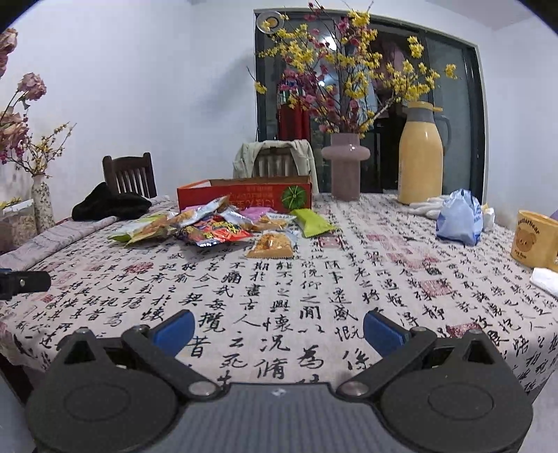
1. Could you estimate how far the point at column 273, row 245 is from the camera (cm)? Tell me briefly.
Roughly 35.9 centimeters.
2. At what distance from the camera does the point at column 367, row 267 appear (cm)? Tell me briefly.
Approximately 30.1 centimeters.
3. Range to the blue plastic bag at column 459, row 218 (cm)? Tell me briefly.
Estimated at 35.7 centimeters.
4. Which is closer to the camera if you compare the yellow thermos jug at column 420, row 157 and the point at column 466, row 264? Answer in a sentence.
It looks like the point at column 466, row 264 is nearer.
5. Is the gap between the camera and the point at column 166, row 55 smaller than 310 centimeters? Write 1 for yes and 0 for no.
1
